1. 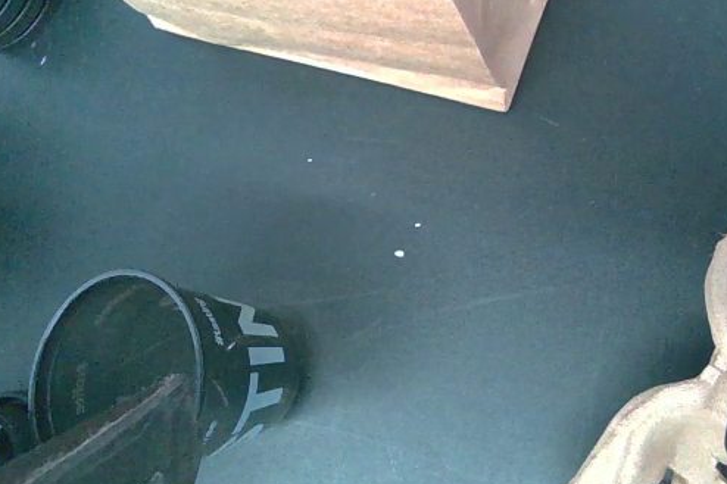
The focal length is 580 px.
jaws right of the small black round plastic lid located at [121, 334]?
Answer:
yes
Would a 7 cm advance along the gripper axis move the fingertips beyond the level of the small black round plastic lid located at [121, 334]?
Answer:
no
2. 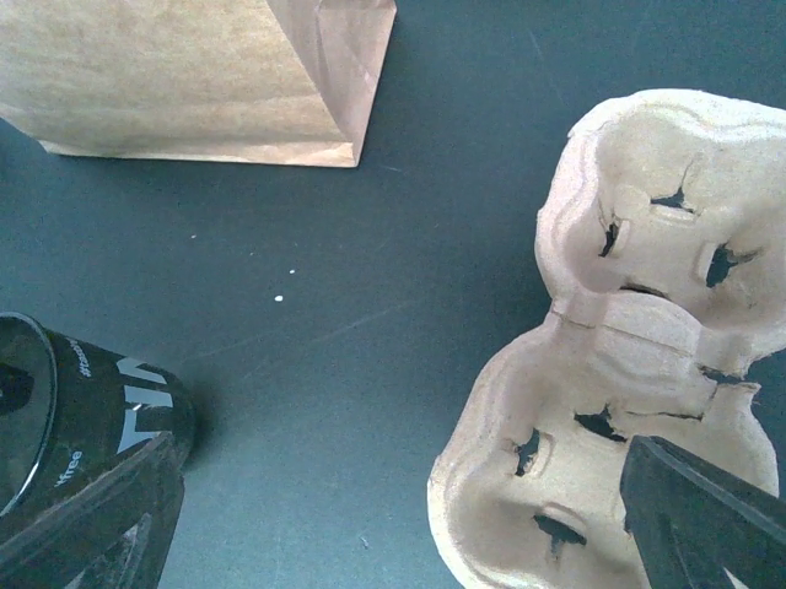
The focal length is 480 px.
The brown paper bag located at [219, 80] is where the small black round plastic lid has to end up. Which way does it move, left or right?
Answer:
right
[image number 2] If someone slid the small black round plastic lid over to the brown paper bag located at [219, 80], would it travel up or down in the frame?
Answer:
up
